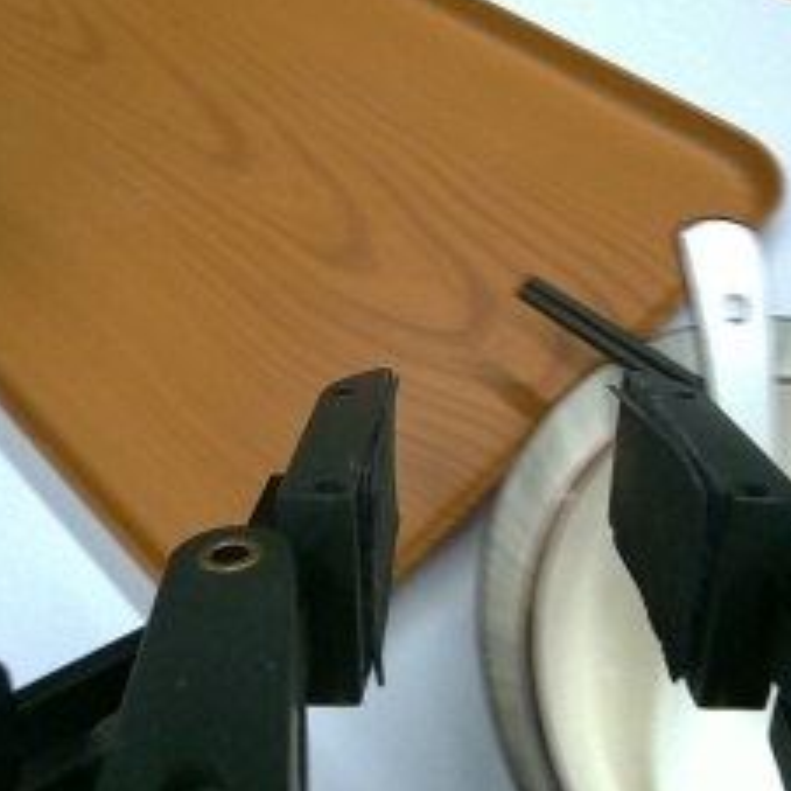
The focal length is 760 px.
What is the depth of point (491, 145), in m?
0.301
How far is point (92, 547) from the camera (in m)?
0.209
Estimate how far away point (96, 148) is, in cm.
29.7
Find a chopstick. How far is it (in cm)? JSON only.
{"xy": [624, 348], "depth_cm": 20.8}
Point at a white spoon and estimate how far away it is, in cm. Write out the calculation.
Pixel: (715, 243)
Edges: (702, 346), (767, 332)
Apparent size = sqrt((767 - 702)^2 + (346 - 332)^2) = 66 px
True size ≈ 1.4 cm
Distance from the camera = focal length * true size / apparent size = 760 * 1.4 / 66 = 16.1 cm
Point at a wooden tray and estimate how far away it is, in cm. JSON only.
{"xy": [211, 194], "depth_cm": 28.5}
